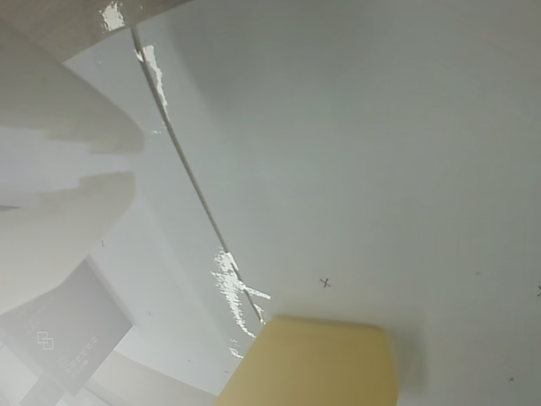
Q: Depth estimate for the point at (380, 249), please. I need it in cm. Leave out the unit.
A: 16.5
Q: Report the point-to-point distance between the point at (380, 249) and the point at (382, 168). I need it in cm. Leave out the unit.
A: 4.2
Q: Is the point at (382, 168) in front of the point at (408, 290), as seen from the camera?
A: Yep.
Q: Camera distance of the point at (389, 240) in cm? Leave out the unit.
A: 16.0
